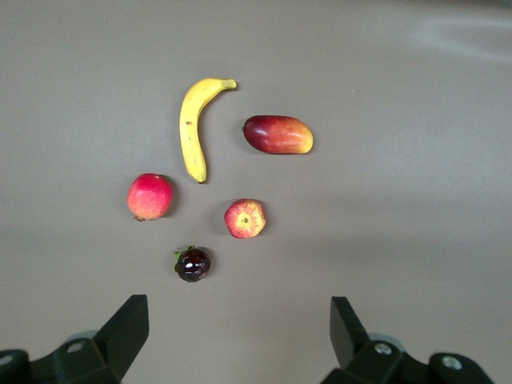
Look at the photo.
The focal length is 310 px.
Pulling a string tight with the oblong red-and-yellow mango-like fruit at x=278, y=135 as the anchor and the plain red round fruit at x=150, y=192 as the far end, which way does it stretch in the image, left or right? left
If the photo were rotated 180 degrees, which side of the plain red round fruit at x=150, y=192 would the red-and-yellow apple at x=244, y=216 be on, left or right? left
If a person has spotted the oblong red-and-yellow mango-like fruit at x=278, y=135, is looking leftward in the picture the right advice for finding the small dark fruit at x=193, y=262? yes
